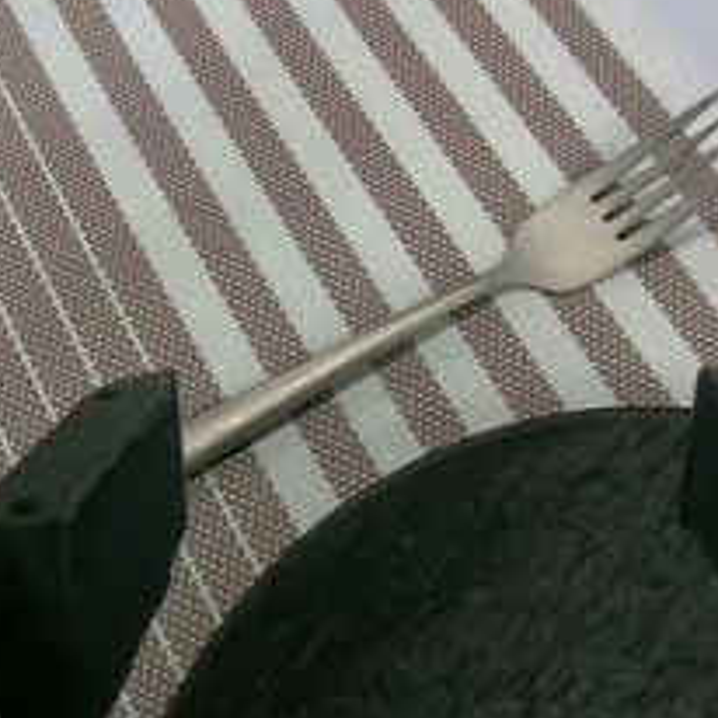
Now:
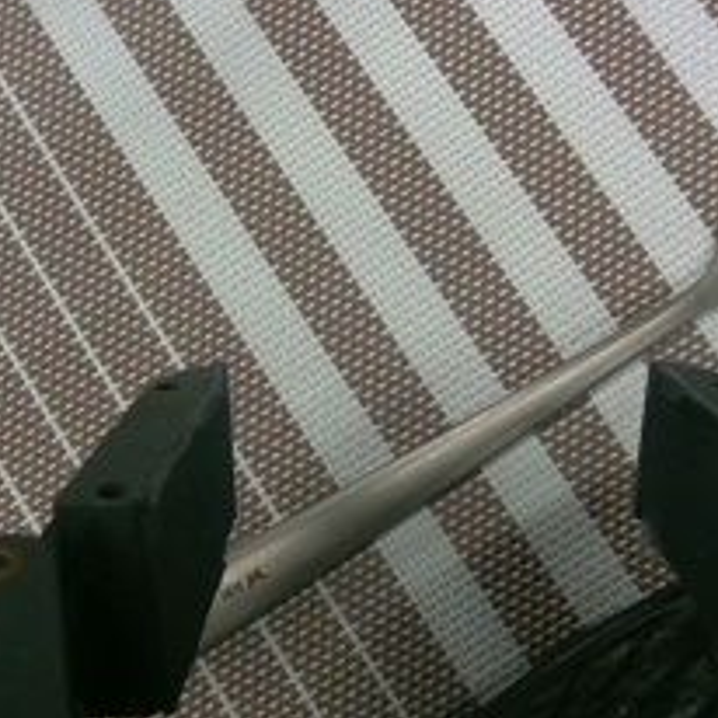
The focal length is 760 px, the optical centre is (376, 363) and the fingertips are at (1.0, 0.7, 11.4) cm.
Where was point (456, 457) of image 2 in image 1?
[313, 380]
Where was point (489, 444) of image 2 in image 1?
[337, 373]
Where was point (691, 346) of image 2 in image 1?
[490, 315]
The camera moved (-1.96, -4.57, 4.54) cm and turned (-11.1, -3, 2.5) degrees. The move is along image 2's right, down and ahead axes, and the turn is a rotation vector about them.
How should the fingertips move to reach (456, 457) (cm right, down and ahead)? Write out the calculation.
Match in image 1: (313, 380)
Lens distortion: small
With the camera's turn undone = (313, 380) rotated by (11.1, 3, -2.5) degrees = (350, 234)
Shift in y = 234 − 457 = -223 px
Pixels from centre = 234 − 363 = -129 px
Depth = (focal length × move down − pixels from centre × move ahead) ÷ shift = (760 × (-4.57) − (-129) × 4.54) ÷ (-223) = (-3473.2 − (-585.66)) ÷ (-223) = -2887.54 ÷ (-223) = 12.9 cm
Right of the camera = (x − centre x) × depth ÷ focal length = (456 − 376) × 12.9 ÷ 760 = 1.4 cm
Down from the camera = (y − centre y) × depth ÷ focal length = (457 − 363) × 12.9 ÷ 760 = 1.6 cm
From the fingertips = (right, down, depth) − fingertips = (1.4, 1.6, 12.9) − (1.0, 0.7, 11.4) = (0.4, 0.9, 1.5) cm
If I closed now, would that point be between the fingertips? maybe
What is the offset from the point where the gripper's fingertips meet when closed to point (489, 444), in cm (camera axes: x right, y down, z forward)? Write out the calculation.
Match in image 1: (337, 373)
Lens distortion: small
With the camera's turn undone = (337, 373) rotated by (11.1, 3, -2.5) degrees = (374, 225)
Shift in y = 225 − 444 = -219 px
Pixels from centre = 225 − 363 = -138 px
Depth = (focal length × move down − pixels from centre × move ahead) ÷ shift = (760 × (-4.57) − (-138) × 4.54) ÷ (-219) = (-3473.2 − (-626.52)) ÷ (-219) = -2846.68 ÷ (-219) = 13.0 cm
Right of the camera = (x − centre x) × depth ÷ focal length = (489 − 376) × 13.0 ÷ 760 = 1.9 cm
Down from the camera = (y − centre y) × depth ÷ focal length = (444 − 363) × 13.0 ÷ 760 = 1.4 cm
From the fingertips = (right, down, depth) − fingertips = (1.9, 1.4, 13.0) − (1.0, 0.7, 11.4) = (0.9, 0.7, 1.6) cm
If I closed now, would that point be between the fingertips? maybe
